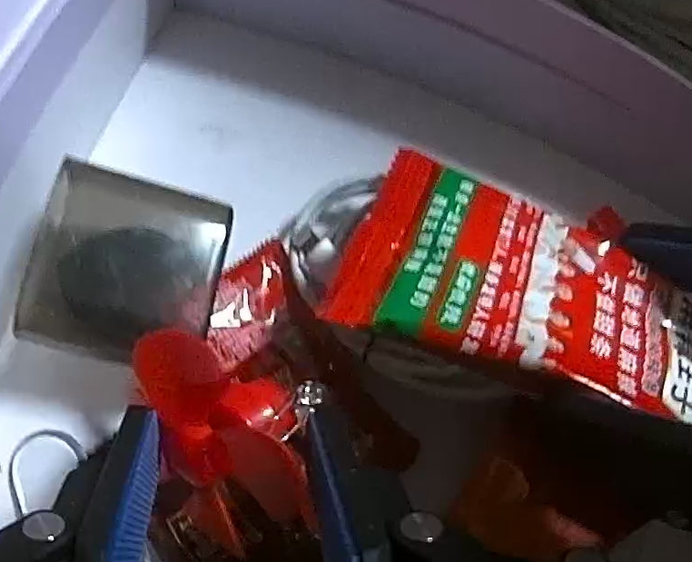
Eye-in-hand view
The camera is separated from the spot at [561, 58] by 5.8 in.
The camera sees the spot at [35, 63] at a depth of 4.2 in.
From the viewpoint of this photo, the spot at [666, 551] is 6.2 in away.
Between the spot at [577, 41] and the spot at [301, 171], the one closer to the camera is the spot at [577, 41].
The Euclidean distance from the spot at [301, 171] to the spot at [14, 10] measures 3.7 in.
